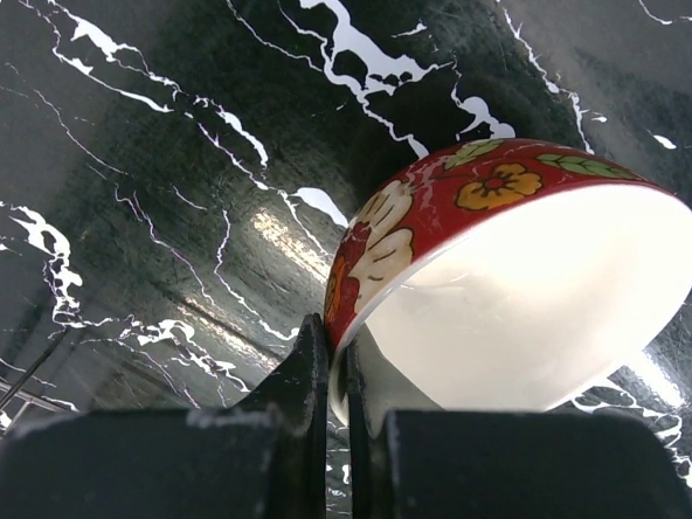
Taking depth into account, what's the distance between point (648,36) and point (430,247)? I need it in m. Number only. 0.125
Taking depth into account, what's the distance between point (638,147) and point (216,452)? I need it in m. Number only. 0.197
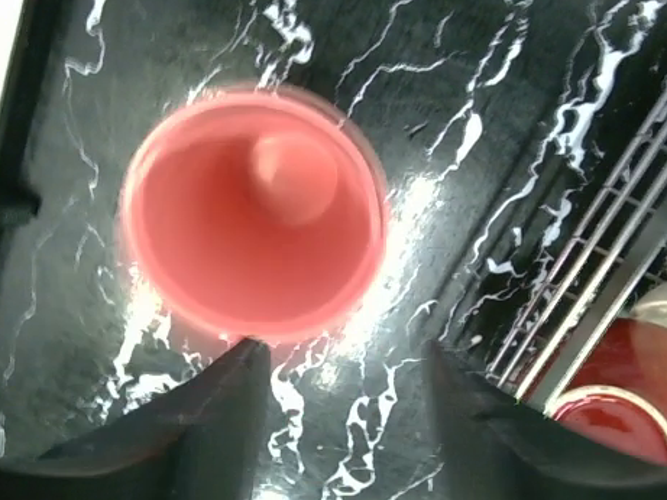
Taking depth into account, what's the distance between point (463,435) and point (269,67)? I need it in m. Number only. 0.241
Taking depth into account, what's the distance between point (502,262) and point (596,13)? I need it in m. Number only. 0.138
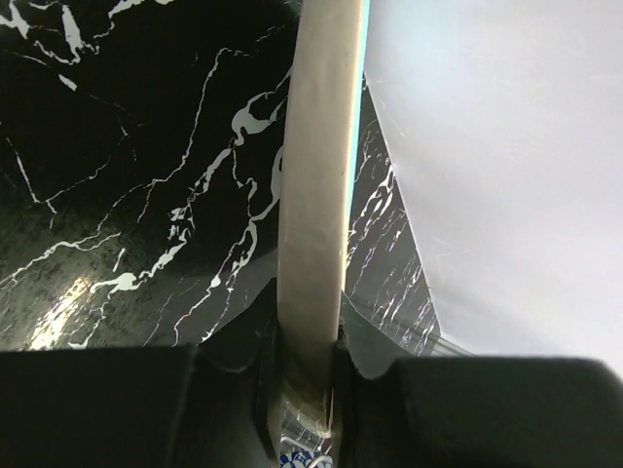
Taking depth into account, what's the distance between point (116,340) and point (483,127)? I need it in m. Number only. 0.252
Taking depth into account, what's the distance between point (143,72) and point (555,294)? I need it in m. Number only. 0.428
